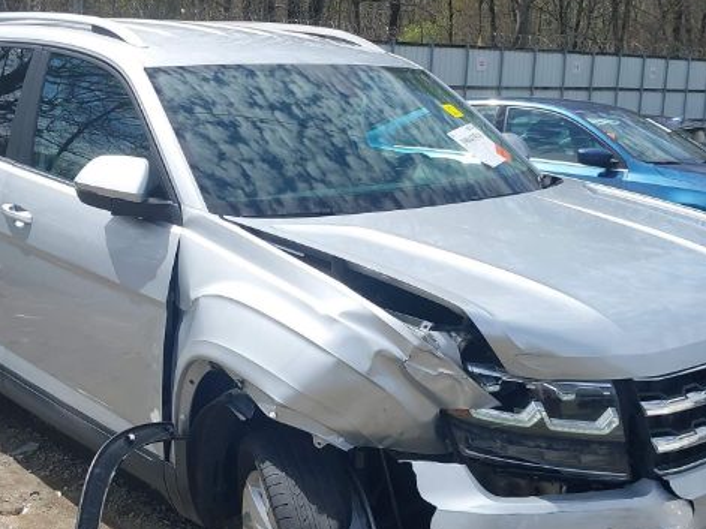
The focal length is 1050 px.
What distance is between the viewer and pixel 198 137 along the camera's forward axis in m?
3.66

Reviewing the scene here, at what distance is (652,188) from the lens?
8.55m

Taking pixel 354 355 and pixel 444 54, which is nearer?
pixel 354 355

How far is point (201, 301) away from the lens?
3.25 m

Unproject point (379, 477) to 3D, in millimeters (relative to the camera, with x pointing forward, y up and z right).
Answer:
(2960, -600, 76)

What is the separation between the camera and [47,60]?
4.36 m

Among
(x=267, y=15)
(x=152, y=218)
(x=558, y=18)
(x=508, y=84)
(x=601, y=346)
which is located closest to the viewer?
(x=601, y=346)

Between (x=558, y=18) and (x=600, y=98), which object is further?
(x=558, y=18)

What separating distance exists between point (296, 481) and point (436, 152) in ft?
5.48

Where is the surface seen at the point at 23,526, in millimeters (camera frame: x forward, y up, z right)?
(4169, -1040, -1307)

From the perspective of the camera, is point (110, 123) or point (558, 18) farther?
point (558, 18)

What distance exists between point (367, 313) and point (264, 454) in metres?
0.62

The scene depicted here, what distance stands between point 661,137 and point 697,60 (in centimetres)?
2531

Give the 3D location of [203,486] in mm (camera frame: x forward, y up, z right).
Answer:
(3417, -721, -487)

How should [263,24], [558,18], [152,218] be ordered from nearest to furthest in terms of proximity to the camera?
1. [152,218]
2. [263,24]
3. [558,18]

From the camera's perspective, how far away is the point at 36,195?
4100mm

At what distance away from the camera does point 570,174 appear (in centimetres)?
886

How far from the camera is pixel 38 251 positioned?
4.04m

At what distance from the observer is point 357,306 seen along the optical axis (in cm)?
278

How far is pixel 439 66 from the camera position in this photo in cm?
2490

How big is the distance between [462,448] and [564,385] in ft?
1.01

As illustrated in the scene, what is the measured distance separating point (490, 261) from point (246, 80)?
4.63 ft

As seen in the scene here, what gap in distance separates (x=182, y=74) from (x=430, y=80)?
1369 millimetres
